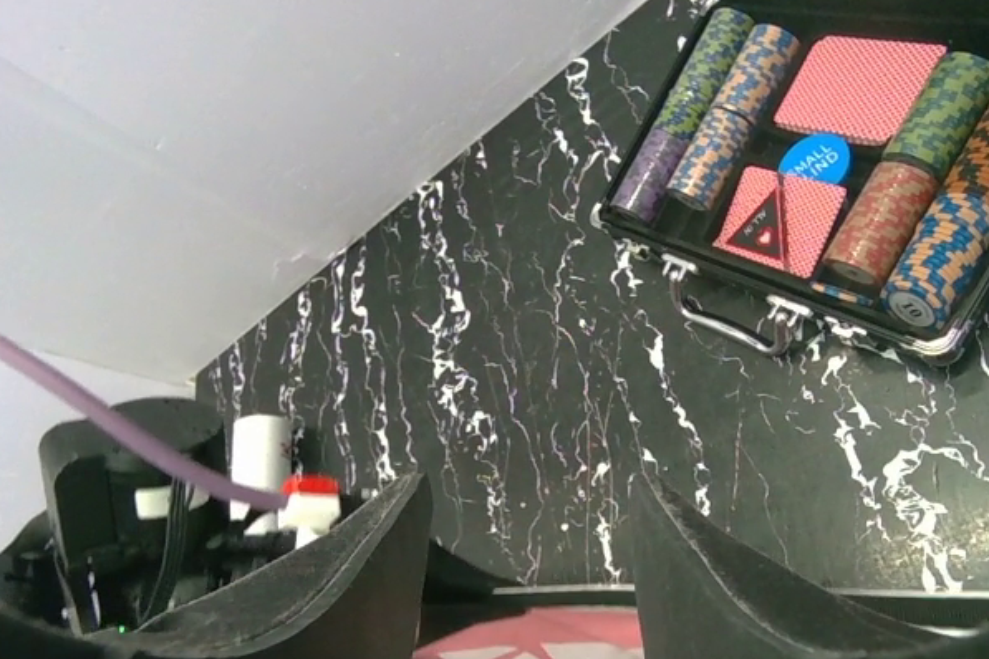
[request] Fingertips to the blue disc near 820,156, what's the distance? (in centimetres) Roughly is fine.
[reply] 43
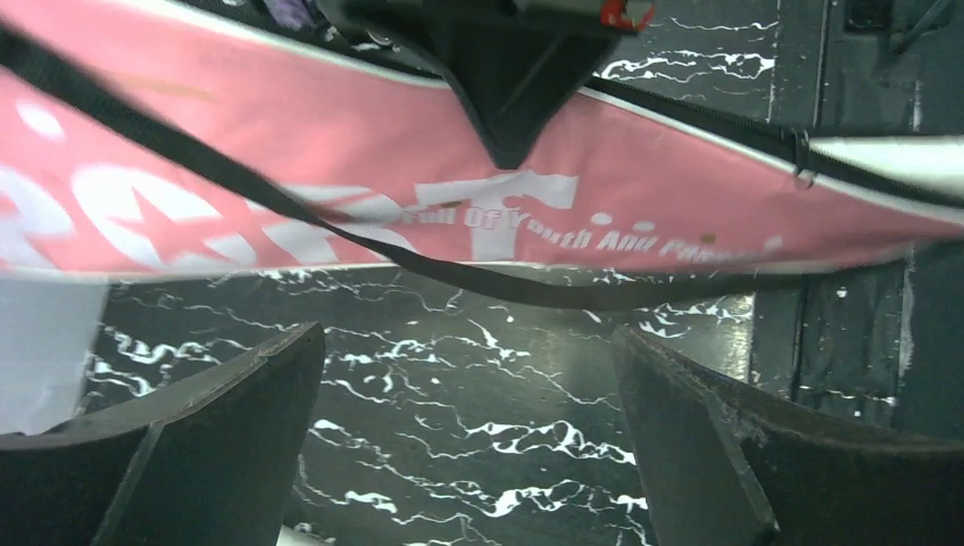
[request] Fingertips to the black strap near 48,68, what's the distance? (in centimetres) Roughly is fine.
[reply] 19
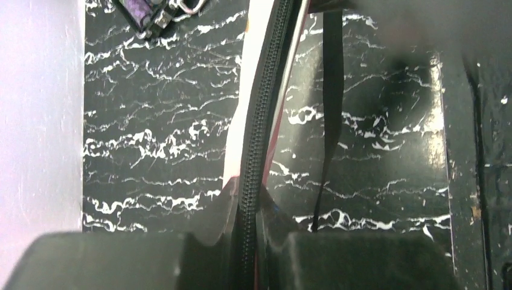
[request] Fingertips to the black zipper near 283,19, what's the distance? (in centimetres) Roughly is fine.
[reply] 8
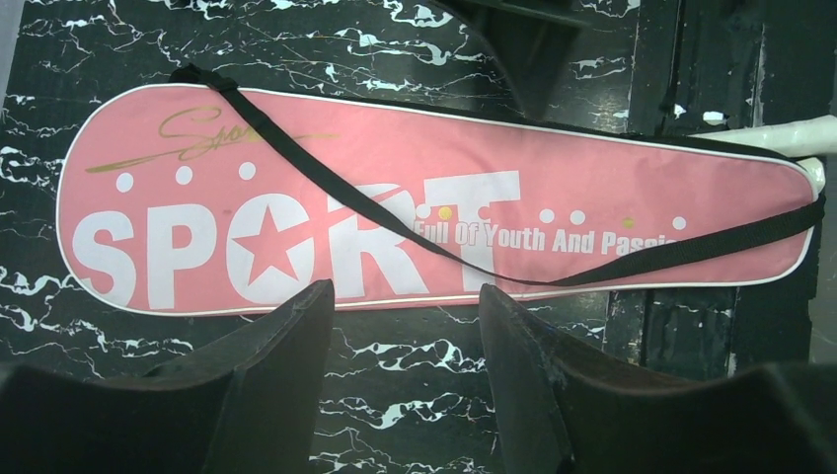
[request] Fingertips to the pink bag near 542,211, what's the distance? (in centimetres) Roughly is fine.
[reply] 24
